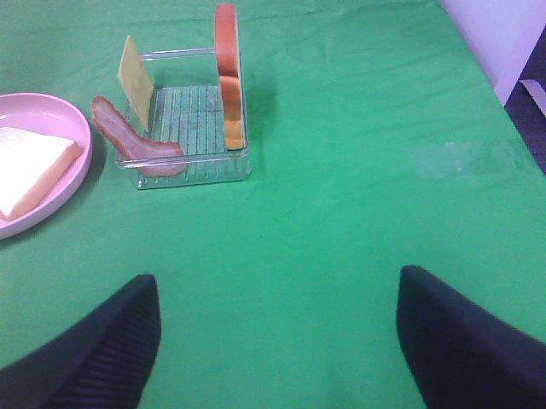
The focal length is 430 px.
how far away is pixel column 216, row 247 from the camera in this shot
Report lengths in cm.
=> Approximately 40.9 centimeters.
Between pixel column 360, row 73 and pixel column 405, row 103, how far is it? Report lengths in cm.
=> About 8.0 centimeters apart.
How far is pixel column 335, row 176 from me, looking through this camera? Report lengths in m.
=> I'd estimate 0.460 meters.
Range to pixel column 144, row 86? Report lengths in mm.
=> Approximately 531 millimeters.
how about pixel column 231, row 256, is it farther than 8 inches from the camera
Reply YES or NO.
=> YES.
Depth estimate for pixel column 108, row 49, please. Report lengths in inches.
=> 24.6 inches from the camera.
